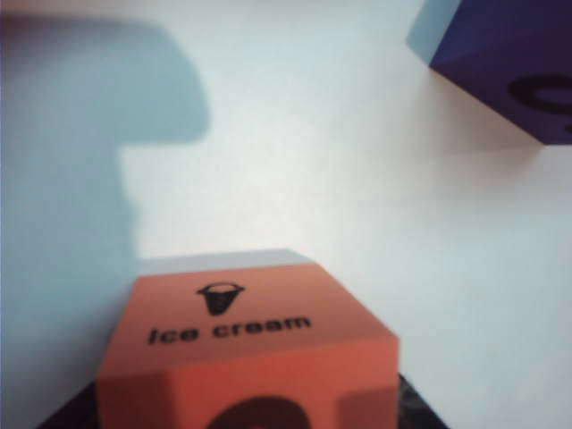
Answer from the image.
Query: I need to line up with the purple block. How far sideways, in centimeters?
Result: right: 5.6
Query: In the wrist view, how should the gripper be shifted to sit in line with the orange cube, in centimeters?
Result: right: 0.4; up: 2.8
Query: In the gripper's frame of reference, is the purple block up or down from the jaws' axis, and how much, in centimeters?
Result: up: 6.7
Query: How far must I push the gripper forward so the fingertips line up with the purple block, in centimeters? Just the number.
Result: 3.4
